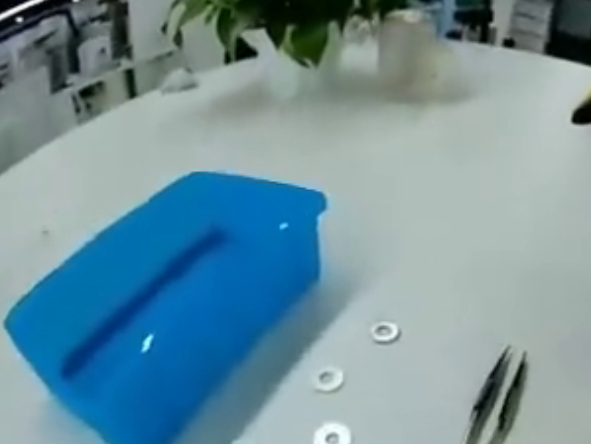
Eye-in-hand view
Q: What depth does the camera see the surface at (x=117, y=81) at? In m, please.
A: ~3.337 m
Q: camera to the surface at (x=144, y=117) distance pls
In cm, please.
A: ~77.9 cm
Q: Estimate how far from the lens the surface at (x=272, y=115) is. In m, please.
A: ~0.606 m
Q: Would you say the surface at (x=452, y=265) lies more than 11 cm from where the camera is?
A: yep
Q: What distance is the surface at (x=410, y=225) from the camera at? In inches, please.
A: ~11.8 in
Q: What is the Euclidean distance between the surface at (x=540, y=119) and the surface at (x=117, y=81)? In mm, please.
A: ~3611 mm
